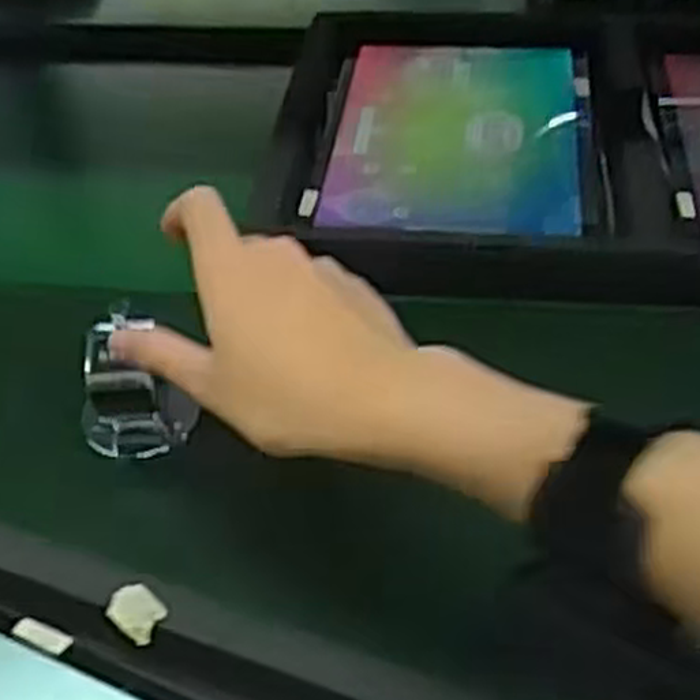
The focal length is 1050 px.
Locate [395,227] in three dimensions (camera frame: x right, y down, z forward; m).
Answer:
(0.026, -0.071, 0.611)

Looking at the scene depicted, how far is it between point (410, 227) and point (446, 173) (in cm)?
5.6

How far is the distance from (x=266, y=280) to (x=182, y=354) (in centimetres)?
4.2

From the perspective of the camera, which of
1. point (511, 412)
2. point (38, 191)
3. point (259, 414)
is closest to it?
point (511, 412)

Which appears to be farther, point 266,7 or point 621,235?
point 266,7

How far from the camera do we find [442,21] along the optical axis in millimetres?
802

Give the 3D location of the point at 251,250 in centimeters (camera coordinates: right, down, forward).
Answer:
(-3.7, -3.7, 39.7)

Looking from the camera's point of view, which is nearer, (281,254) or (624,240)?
(281,254)

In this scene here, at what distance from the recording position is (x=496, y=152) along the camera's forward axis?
662 millimetres

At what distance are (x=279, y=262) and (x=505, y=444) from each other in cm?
12.2

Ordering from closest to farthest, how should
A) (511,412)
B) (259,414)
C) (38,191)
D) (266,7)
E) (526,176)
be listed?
(511,412), (259,414), (526,176), (266,7), (38,191)

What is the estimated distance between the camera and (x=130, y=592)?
1.252ft

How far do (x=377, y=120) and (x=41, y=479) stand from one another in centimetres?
35.8

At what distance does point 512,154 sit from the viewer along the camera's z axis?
0.657 m

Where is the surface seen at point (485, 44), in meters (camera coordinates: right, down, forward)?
(0.102, -0.228, 0.801)

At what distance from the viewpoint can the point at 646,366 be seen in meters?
0.672

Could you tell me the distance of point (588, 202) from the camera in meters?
0.614

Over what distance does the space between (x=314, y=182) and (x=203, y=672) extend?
34.4 centimetres

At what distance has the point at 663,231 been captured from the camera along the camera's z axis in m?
0.572

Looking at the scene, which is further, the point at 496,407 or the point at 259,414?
the point at 259,414

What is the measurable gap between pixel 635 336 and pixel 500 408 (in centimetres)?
37.3

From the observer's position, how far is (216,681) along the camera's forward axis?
1.196ft

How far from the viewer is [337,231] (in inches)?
23.86
